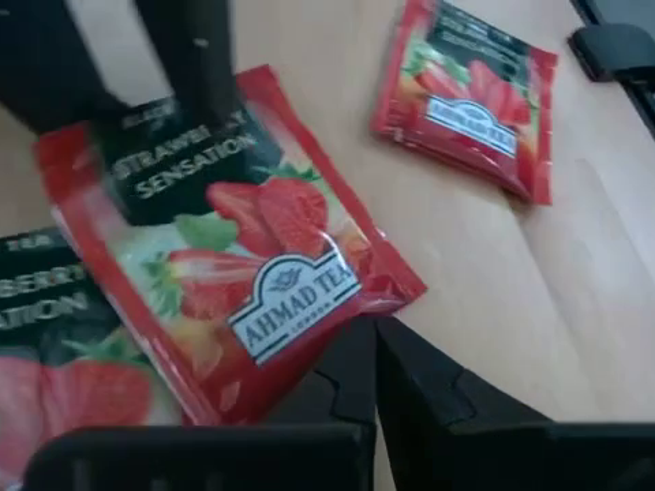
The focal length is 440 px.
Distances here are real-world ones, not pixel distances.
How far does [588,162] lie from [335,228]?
4.23 inches

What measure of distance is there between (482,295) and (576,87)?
0.11 meters

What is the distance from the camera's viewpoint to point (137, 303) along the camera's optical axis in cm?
9.2

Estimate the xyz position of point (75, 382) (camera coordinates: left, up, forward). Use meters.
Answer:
(0.049, -0.026, 0.084)

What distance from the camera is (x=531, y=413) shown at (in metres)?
0.06

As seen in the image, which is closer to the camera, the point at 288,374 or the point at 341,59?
the point at 288,374

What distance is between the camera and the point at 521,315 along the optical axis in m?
0.12

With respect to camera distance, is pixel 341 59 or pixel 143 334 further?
pixel 341 59

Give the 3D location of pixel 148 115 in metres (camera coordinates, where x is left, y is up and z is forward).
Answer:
(0.045, 0.033, 0.111)

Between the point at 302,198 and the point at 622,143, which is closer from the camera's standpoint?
the point at 302,198

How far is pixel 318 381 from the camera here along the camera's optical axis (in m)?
0.07

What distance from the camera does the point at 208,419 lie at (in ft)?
0.28

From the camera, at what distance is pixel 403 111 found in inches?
5.46

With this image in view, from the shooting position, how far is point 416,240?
124 mm

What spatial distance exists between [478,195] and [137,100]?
103 mm

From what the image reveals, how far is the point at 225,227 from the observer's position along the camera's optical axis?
104 millimetres

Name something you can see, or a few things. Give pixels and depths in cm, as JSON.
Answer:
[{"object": "red strawberry sachet", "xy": [221, 246], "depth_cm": 10.1}]

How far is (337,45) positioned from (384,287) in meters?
0.09
